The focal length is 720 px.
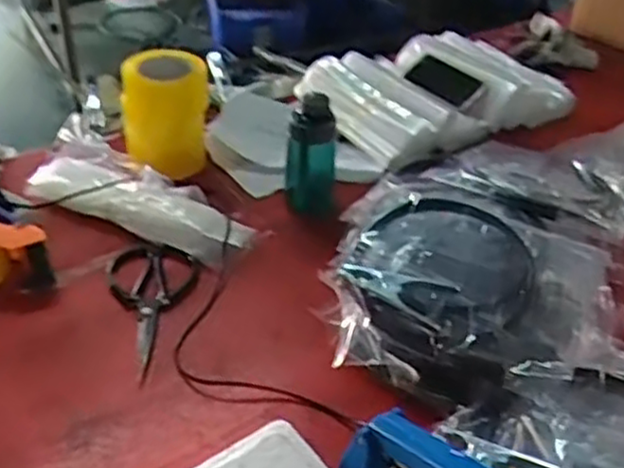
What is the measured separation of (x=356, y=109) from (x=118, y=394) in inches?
25.98

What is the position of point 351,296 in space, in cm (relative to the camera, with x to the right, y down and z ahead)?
(4.5, 7.0, 81.1)

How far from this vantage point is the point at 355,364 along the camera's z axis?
2.600 feet

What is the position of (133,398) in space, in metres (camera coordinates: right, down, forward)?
(-0.191, 0.176, 0.783)

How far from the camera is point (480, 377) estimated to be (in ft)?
2.410

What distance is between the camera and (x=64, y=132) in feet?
4.836

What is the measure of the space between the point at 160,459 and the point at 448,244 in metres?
0.410

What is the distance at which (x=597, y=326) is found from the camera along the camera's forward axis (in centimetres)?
80.7

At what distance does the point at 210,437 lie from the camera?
76.8 centimetres

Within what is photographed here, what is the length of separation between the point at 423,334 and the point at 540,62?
90.5 cm

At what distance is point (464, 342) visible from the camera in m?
0.758

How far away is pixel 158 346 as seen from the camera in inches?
33.21

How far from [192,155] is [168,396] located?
0.482m

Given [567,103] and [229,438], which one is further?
[567,103]

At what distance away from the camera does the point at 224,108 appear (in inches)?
52.01

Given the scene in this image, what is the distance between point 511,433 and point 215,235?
1.487 ft

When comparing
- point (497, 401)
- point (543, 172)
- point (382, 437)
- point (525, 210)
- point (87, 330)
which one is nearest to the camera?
point (382, 437)

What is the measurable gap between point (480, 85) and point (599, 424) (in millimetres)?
750

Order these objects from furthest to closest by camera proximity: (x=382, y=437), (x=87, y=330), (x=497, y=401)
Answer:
(x=87, y=330) > (x=497, y=401) > (x=382, y=437)

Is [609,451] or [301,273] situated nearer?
[609,451]

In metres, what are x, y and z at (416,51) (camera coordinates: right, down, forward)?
(0.208, -0.364, 1.437)

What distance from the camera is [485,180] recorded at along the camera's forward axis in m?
1.029

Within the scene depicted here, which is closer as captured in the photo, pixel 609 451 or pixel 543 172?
pixel 609 451
